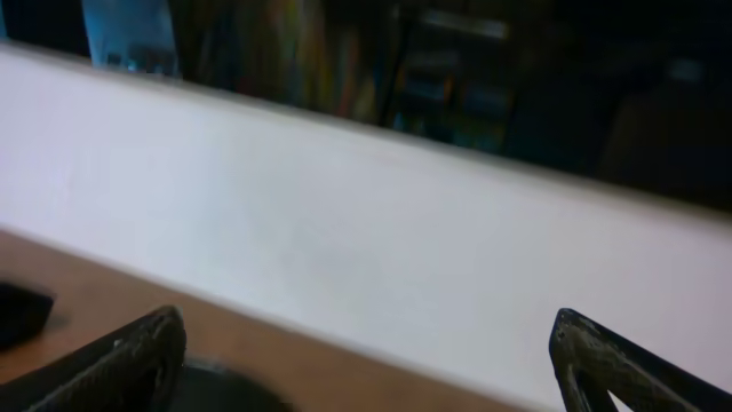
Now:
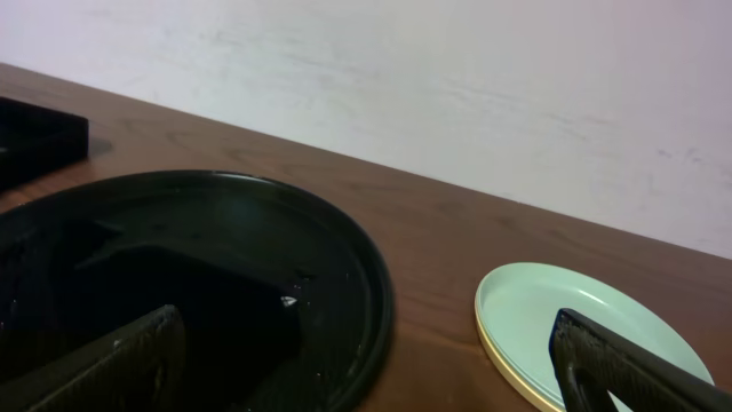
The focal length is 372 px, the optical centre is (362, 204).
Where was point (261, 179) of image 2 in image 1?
[213, 367]
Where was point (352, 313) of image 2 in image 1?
out of view
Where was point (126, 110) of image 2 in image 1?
[92, 278]
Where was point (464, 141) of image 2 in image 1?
[406, 328]
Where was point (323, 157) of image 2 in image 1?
[275, 337]
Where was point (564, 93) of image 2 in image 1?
[486, 294]
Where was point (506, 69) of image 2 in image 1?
[438, 271]
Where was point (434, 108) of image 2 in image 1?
[379, 297]
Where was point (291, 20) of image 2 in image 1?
[262, 215]
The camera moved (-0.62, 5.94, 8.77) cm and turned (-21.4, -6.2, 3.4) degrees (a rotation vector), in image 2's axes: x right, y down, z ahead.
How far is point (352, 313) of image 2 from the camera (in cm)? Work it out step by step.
In image 1: out of view, so can't triangulate
Depth by eye ≈ 31.8 cm
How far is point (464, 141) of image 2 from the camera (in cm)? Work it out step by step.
In image 1: (406, 328)
Lens distortion: small
With the camera's turn undone = (406, 328) rotated by (21.4, 6.2, -3.4) degrees = (448, 182)
Disparity in y = 182 − 141 = 41 px
Pixels from centre = 182 − 204 = -22 px
Depth = (focal length × move down − pixels from centre × move ahead) / disparity = (372 × 5.94 − (-22) × 8.77) / 41 = (2209.68 − (-192.94)) / 41 = 2402.62 / 41 = 58.6 cm
